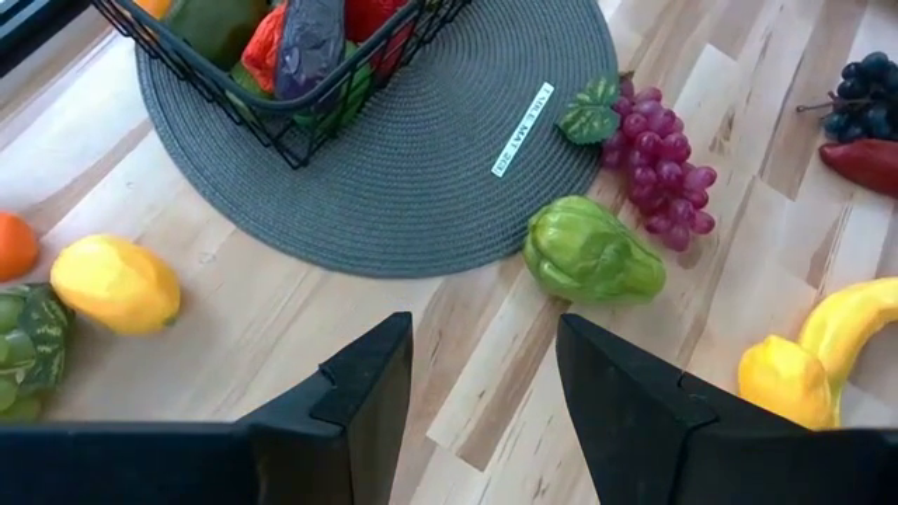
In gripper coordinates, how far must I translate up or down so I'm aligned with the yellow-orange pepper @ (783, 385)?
12.6 cm down
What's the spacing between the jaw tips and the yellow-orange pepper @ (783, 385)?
about 28.9 cm
